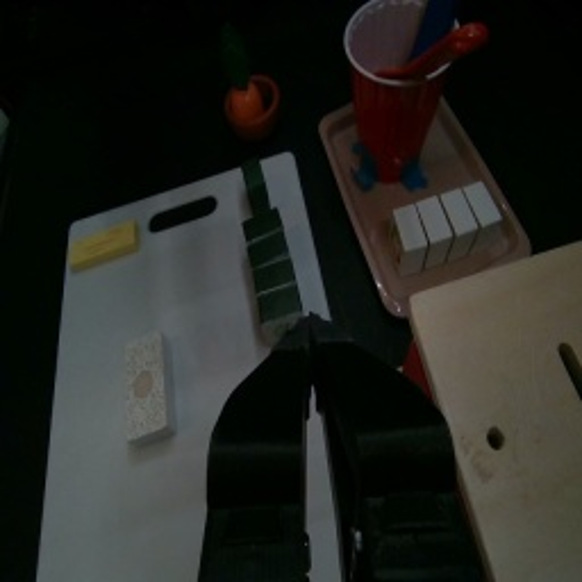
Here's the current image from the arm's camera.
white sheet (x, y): (219, 364)
